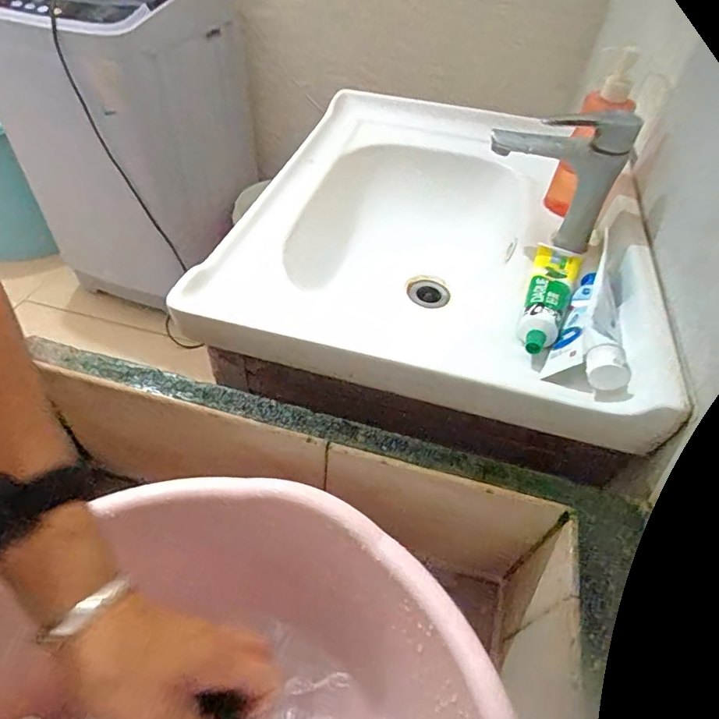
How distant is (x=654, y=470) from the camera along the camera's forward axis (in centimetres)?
42.5

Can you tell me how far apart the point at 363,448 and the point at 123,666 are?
0.734 feet

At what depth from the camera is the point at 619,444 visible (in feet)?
1.387

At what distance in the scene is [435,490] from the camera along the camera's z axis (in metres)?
0.425

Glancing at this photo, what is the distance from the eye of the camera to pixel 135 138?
1.062m

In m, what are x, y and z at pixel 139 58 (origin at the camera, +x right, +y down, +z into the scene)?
(-0.452, -0.617, 0.988)

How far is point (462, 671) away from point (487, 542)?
0.525 feet

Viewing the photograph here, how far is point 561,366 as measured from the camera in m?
0.457

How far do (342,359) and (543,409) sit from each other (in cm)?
18.1

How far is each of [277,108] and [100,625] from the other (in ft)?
4.732

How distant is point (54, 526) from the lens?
0.845 feet

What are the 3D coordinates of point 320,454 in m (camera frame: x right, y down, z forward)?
(-0.035, 0.084, 0.428)

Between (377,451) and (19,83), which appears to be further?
(19,83)

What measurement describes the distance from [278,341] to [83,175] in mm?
990

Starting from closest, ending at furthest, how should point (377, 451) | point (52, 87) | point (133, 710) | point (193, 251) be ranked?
1. point (133, 710)
2. point (377, 451)
3. point (52, 87)
4. point (193, 251)

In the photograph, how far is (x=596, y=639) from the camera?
0.333 metres

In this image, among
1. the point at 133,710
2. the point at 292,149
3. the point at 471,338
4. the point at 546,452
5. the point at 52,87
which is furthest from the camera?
the point at 292,149

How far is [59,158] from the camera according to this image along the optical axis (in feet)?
3.687

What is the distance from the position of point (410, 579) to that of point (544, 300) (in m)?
0.315

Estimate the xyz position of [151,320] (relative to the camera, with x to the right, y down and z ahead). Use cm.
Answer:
(-64.3, -11.9, 148.9)

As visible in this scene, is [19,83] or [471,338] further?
[19,83]

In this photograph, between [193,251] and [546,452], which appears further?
[193,251]

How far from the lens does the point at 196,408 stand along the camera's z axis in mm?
430
